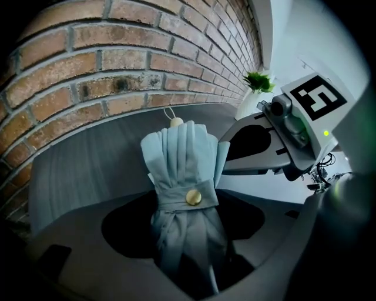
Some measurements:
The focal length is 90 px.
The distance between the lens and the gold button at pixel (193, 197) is 81 mm.
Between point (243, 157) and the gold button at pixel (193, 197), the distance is 76 mm.
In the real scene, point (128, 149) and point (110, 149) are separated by 40 mm, point to point.
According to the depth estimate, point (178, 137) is 91 mm from the camera.
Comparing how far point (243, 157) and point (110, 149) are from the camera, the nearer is point (243, 157).
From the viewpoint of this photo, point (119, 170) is 127 mm away.
